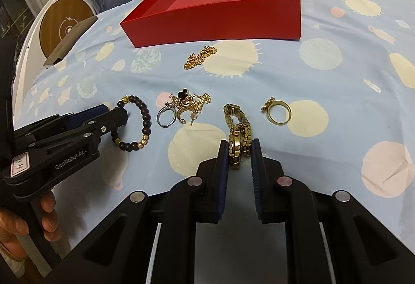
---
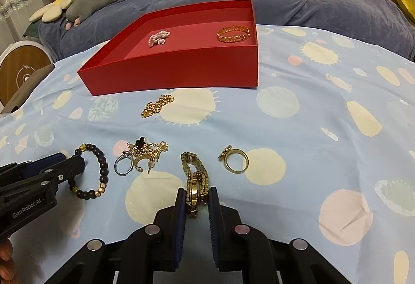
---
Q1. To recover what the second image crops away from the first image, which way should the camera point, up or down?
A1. down

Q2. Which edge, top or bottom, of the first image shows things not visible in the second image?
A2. bottom

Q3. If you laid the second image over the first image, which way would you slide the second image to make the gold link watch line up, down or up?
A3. up

